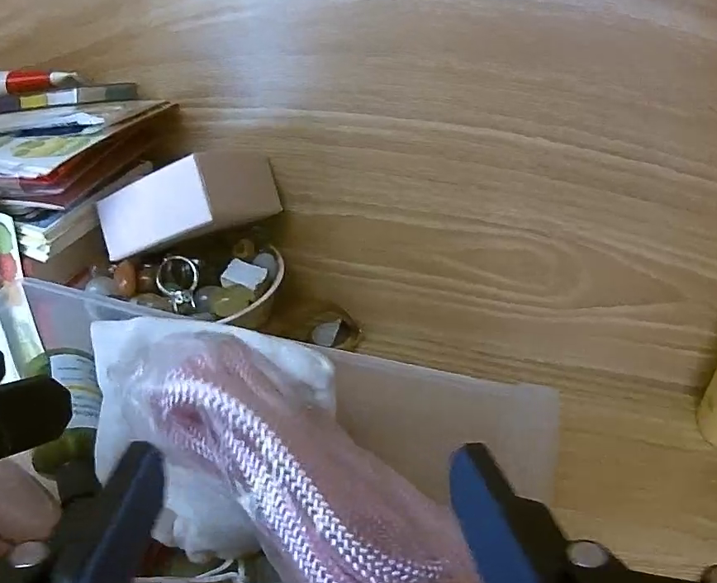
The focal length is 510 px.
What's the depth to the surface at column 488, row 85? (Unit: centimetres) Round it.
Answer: About 23 cm.
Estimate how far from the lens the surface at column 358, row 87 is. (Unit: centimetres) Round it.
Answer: About 25 cm.
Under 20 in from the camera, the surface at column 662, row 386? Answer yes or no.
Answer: Yes.
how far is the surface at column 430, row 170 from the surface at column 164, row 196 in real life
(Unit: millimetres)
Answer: About 134 mm.
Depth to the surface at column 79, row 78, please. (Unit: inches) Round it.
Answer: About 11 in.
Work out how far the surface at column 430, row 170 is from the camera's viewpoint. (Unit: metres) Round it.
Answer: About 0.26 m.
